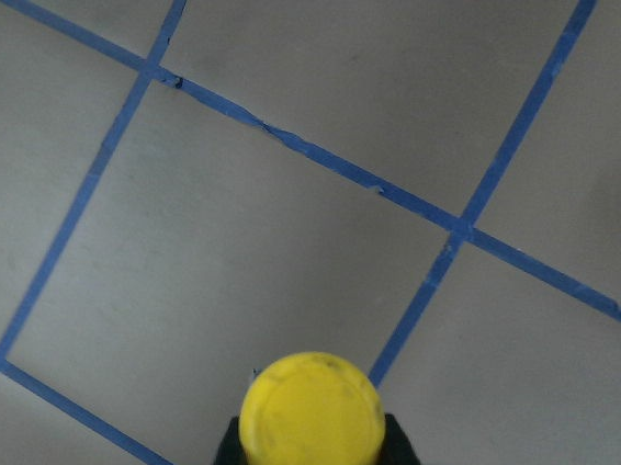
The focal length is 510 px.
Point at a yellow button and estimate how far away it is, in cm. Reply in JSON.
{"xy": [312, 416], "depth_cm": 13.4}
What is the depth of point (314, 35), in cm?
33.4
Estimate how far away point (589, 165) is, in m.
0.31
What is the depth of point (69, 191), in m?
0.36
